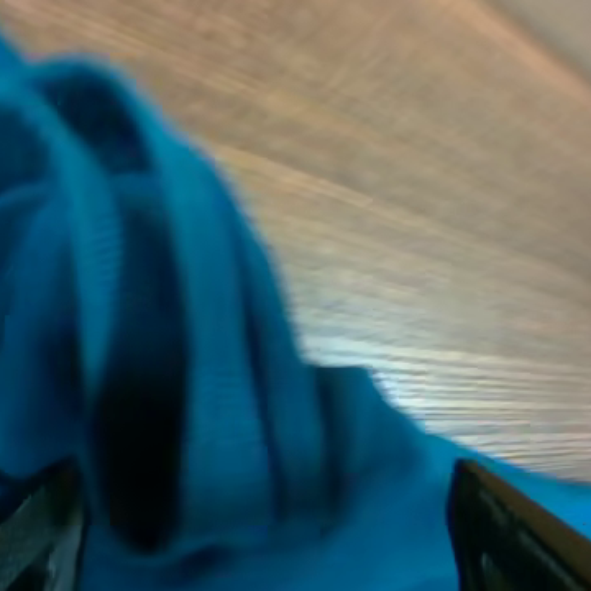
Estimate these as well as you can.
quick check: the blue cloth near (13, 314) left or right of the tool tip Left, no doubt.
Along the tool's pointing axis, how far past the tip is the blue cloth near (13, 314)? Roughly 6 mm ahead of the tips.
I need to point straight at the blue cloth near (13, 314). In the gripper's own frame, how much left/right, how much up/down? The gripper should go 41 mm to the left and 32 mm up.
